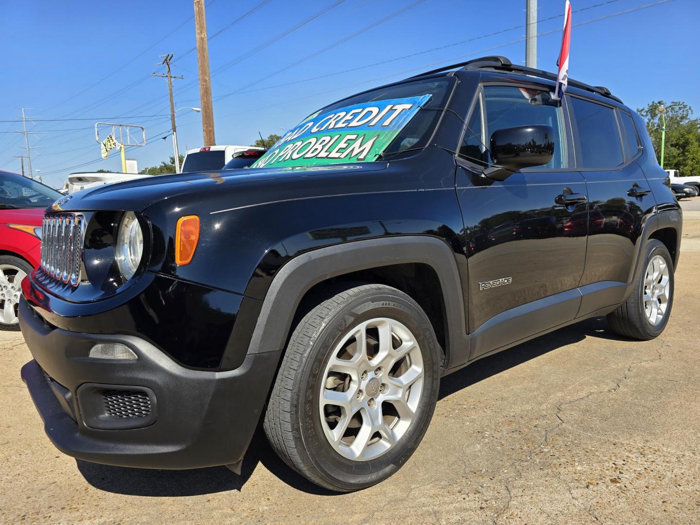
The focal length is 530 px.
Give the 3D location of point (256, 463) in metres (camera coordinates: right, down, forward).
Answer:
(-0.44, 0.95, 2.52)

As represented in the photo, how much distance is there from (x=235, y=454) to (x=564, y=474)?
4.69 feet

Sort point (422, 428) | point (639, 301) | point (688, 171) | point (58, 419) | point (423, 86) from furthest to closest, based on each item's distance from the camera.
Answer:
point (688, 171) → point (639, 301) → point (423, 86) → point (422, 428) → point (58, 419)

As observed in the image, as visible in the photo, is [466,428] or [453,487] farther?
[466,428]

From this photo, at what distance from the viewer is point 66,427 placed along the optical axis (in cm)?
195

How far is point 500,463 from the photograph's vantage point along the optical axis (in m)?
2.44

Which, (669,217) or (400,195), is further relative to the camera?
(669,217)

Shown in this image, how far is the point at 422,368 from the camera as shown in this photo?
235cm

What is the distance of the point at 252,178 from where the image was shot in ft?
6.80

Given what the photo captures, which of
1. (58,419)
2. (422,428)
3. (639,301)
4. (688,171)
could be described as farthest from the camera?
(688,171)

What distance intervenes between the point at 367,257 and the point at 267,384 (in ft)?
2.04

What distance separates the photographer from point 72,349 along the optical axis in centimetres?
184

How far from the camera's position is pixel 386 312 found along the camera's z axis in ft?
7.18

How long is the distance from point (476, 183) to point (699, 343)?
2763mm

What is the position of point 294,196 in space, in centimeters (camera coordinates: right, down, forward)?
(-21, -24, 197)

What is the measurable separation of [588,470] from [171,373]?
1836mm

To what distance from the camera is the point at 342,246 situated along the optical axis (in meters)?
2.04

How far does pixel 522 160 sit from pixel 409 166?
1.99 ft

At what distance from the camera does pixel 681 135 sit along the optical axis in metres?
52.9

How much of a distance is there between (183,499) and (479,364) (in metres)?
2.27

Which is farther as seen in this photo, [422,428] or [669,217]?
[669,217]

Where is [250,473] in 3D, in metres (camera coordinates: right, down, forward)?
(-0.46, 0.96, 2.43)

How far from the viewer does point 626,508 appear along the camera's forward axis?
6.83ft
